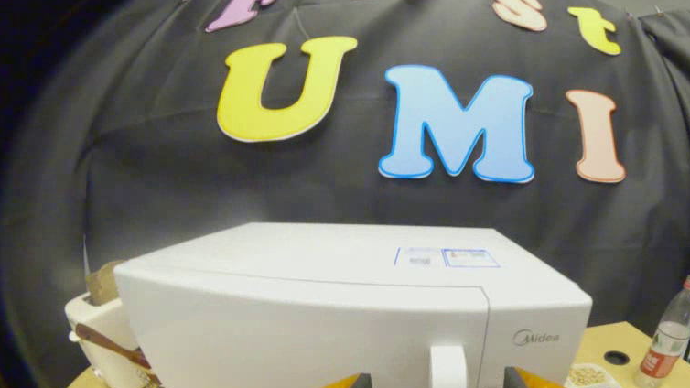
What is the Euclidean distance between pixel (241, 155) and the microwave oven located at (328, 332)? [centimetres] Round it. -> about 57 centimetres
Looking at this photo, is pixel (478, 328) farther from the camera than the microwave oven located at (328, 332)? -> nope
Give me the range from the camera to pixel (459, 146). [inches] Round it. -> about 24 inches
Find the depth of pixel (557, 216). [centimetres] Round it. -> about 55 centimetres
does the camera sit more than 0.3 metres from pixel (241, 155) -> yep
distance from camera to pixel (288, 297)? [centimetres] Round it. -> about 18 centimetres
